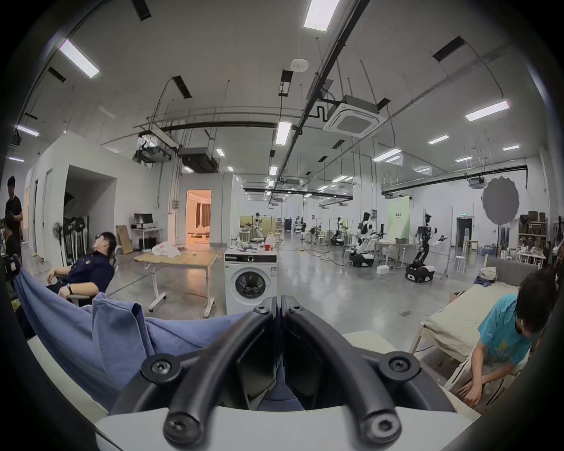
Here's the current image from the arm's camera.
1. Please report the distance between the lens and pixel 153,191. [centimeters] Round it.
Approx. 526 centimeters.
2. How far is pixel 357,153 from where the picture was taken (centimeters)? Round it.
Approx. 654 centimeters.
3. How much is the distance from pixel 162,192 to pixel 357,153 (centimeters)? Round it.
Approx. 837 centimeters.
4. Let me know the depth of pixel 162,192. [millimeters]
Approx. 5373 millimeters.
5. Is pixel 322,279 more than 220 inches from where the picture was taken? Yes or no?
No.
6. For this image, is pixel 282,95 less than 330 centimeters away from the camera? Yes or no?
No.
